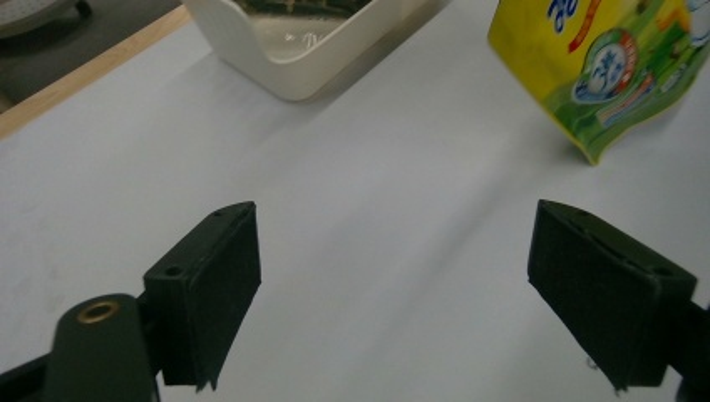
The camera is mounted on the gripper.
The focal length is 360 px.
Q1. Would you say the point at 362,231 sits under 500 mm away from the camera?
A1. yep

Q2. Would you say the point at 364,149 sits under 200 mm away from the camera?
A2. nope

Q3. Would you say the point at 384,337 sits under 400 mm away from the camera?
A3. yep

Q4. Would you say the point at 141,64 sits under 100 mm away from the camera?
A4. nope

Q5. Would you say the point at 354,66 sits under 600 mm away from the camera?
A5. yep

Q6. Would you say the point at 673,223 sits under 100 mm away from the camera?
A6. nope

